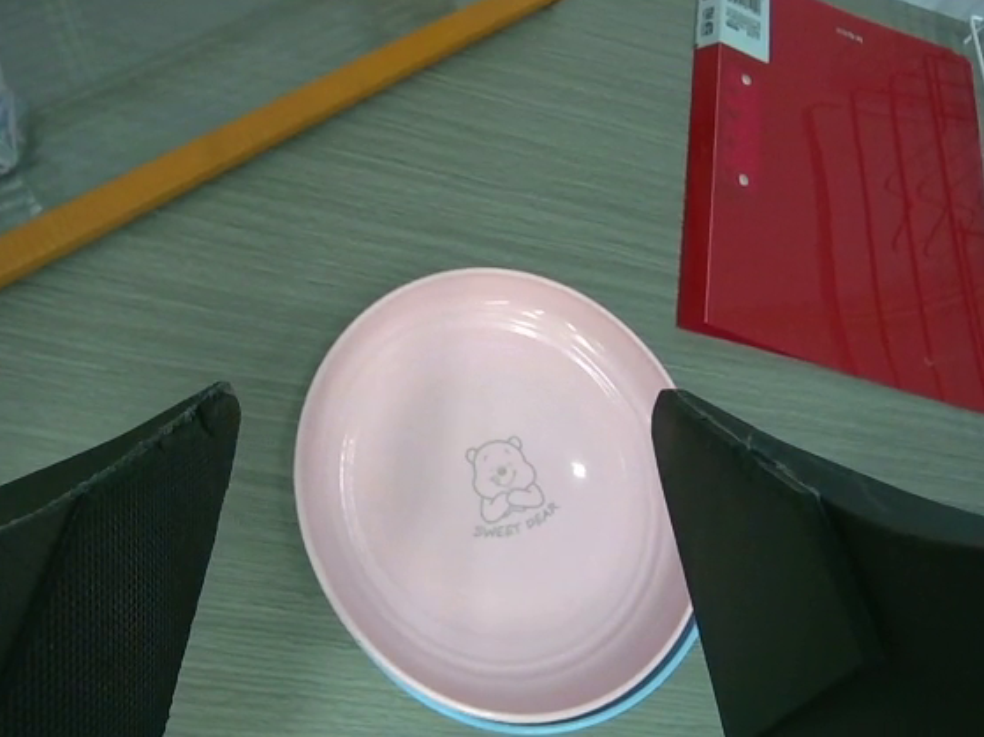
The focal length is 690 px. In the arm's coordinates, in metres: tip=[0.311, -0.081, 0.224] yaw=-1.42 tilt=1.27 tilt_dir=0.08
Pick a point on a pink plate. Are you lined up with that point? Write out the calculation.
Pink plate: pixel (484, 518)
Spot straight below the gripper: (367, 504)
Offset right in the picture ~ 0.055 m
Offset up in the picture ~ -0.004 m
Picture right, in the arm's axes = (cos(yaw), sin(yaw)) = (cos(-1.42), sin(-1.42)) = (0.150, -0.989)
Picture up, in the arm's axes = (-sin(yaw), cos(yaw)) = (0.989, 0.150)
Move = offset right * picture right + offset up * picture up = 0.055 * (0.150, -0.989) + (-0.004) * (0.989, 0.150) = (0.004, -0.055) m
New position = tip + move = (0.311, -0.081) + (0.004, -0.055) = (0.315, -0.136) m
Length of the move = sqrt(0.004**2 + (-0.055)**2) = 0.055 m
Lined up (within 0.02 m)? 0.055 >= 0.02, so no
